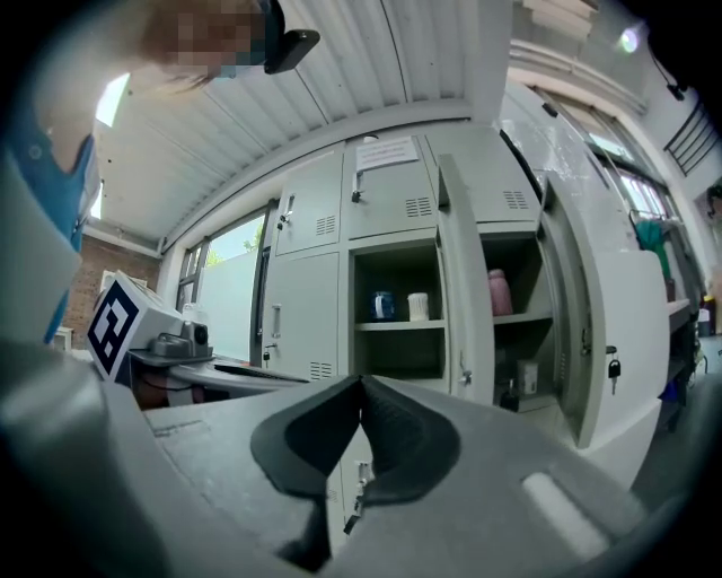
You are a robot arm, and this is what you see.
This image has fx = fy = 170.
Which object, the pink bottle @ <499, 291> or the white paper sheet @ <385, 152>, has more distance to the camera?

The white paper sheet, by depth.

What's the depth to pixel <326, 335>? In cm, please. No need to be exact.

Estimated at 46 centimetres.

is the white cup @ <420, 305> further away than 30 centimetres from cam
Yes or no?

yes

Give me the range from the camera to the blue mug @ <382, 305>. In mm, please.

483 millimetres, roughly.

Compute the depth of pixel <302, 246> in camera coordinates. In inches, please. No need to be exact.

22 inches or so.

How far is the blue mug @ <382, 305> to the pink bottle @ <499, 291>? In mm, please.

Estimated: 336 millimetres.

